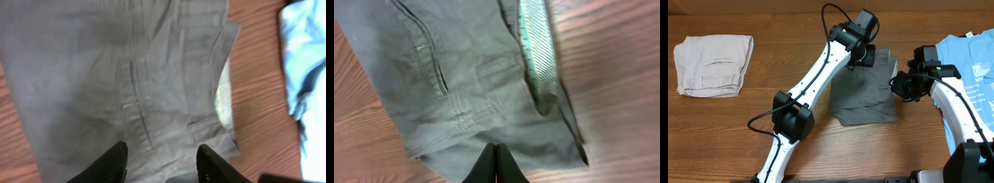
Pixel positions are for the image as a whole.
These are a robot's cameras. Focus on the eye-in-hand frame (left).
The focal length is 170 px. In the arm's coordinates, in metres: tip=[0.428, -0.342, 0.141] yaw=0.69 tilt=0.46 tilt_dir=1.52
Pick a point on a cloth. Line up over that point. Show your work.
Cloth: at (91, 76)
Where the gripper would land: (130, 103)
Offset right in the picture ≈ -0.048 m
Offset up in the picture ≈ 0.037 m
Picture right, in the arm's axes = (cos(yaw), sin(yaw)) = (cos(0.69), sin(0.69)) = (0.771, 0.637)
Picture up, in the arm's axes = (-sin(yaw), cos(yaw)) = (-0.637, 0.771)
Move = offset right × picture right + offset up × picture up = -0.048 × (0.771, 0.637) + 0.037 × (-0.637, 0.771) = (-0.061, -0.002) m
Goal = tip + move = (0.428, -0.342) + (-0.061, -0.002) = (0.367, -0.344) m
Length of the move = √((-0.061)² + (-0.002)²) = 0.061 m
Already lined up (within 0.02 m)? 0.061 ≥ 0.02, so no
